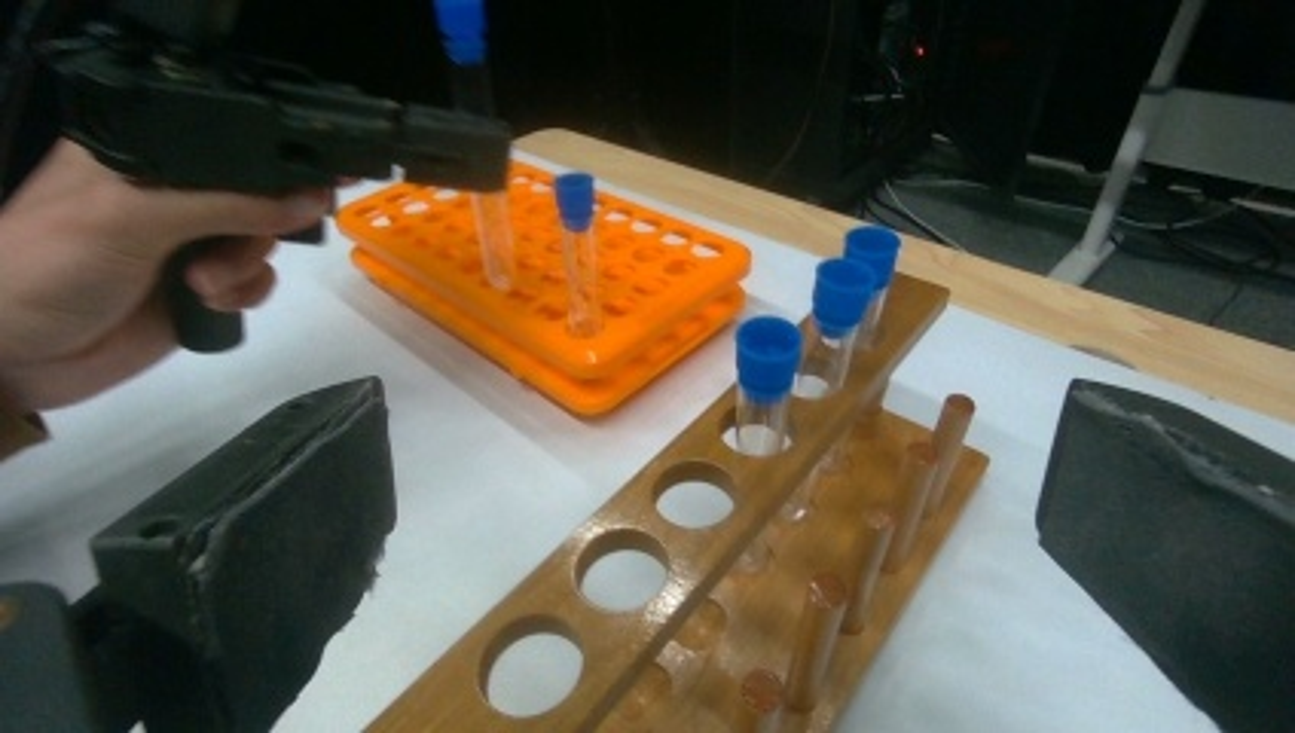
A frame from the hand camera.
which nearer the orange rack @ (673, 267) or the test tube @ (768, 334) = test tube
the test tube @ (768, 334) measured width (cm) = 1.3
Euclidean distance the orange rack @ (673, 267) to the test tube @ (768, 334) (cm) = 18.4
